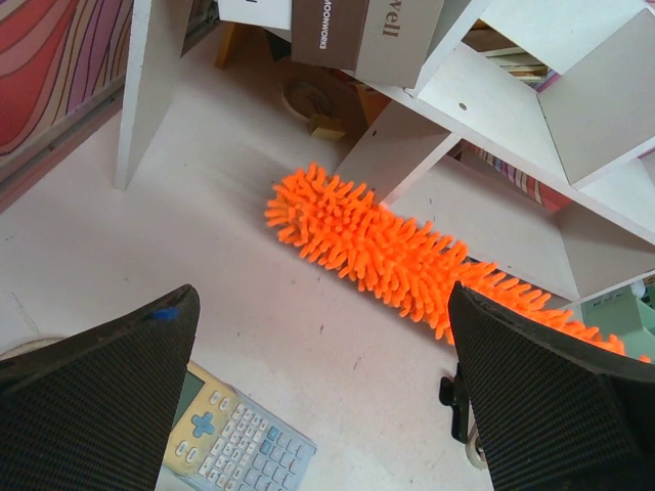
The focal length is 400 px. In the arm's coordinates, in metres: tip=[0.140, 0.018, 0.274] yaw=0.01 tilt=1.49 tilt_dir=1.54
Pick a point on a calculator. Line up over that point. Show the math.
Calculator: pixel (228, 445)
Going straight down, the gripper lands at: (181, 421)
Error right in the picture: about 0.040 m
Error up in the picture: about -0.018 m
Picture right, in the arm's axes = (cos(yaw), sin(yaw)) = (cos(0.01), sin(0.01)) = (1.000, 0.010)
Picture up, in the arm's axes = (-sin(yaw), cos(yaw)) = (-0.010, 1.000)
Move = error right * picture right + error up * picture up = 0.040 * (1.000, 0.010) + (-0.018) * (-0.010, 1.000) = (0.040, -0.018) m
New position = tip + move = (0.140, 0.018) + (0.040, -0.018) = (0.180, 0.000) m
Distance to move = sqrt(0.040^2 + (-0.018)^2) = 0.044 m
Lined up already (within 0.02 m)? 0.044 >= 0.02, so no
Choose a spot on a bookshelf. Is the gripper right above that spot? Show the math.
Bookshelf: pixel (578, 135)
Going straight down, the gripper lands at: (181, 421)
Error right in the picture: about 0.266 m
Error up in the picture: about 0.226 m
Picture right, in the arm's axes = (cos(yaw), sin(yaw)) = (cos(0.01), sin(0.01)) = (1.000, 0.010)
Picture up, in the arm's axes = (-sin(yaw), cos(yaw)) = (-0.010, 1.000)
Move = error right * picture right + error up * picture up = 0.266 * (1.000, 0.010) + 0.226 * (-0.010, 1.000) = (0.264, 0.229) m
New position = tip + move = (0.140, 0.018) + (0.264, 0.229) = (0.404, 0.247) m
Distance to move = sqrt(0.264^2 + 0.229^2) = 0.349 m
Lined up (within 0.02 m)? 0.349 >= 0.02, so no
